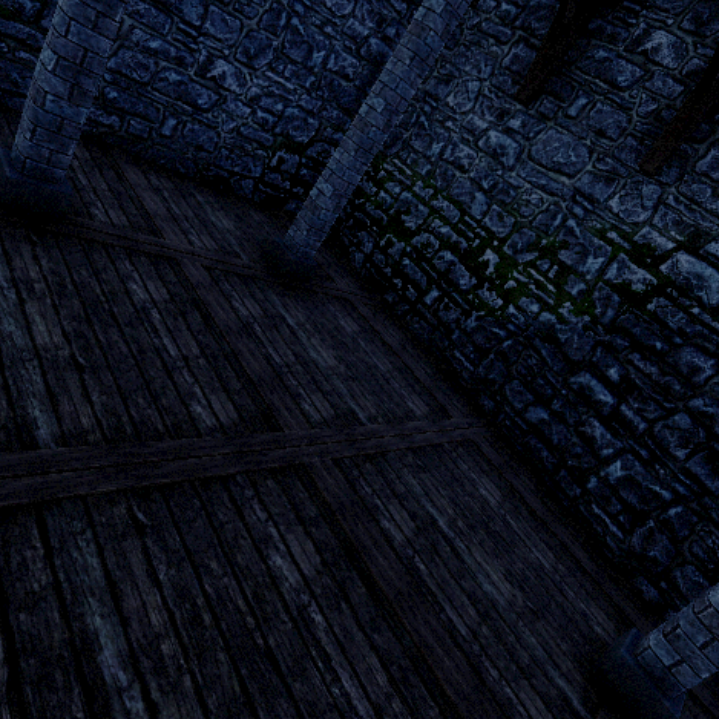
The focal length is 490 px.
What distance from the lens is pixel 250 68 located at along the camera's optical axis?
7.54m

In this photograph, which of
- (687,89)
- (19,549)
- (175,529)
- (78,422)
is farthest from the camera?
(687,89)

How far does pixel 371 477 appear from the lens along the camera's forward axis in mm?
4535

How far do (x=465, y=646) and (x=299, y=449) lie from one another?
193 cm

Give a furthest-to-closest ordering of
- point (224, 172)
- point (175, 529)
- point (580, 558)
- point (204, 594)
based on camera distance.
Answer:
point (224, 172) > point (580, 558) > point (175, 529) > point (204, 594)

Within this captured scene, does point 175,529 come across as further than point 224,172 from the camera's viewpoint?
No

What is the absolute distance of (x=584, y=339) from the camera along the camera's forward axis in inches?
266

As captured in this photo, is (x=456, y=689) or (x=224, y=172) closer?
(x=456, y=689)

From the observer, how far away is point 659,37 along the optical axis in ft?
20.9

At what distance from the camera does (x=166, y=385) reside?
154 inches

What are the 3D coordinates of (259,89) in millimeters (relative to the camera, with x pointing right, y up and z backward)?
(-1602, 4350, -7845)

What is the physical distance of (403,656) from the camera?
3.21 metres

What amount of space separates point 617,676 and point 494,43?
8.68m

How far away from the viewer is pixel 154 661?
2382 mm

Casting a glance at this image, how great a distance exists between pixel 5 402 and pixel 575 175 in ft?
23.6

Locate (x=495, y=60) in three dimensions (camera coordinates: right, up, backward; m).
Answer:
(2.23, 4.88, -7.88)

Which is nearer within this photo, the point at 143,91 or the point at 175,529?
the point at 175,529

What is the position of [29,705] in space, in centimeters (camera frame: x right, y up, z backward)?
(-132, -139, -201)

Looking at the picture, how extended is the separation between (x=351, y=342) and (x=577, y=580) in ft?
12.5

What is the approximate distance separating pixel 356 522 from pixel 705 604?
8.90ft

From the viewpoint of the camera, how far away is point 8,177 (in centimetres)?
429

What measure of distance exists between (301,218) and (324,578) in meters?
4.93

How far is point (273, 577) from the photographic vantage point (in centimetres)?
313
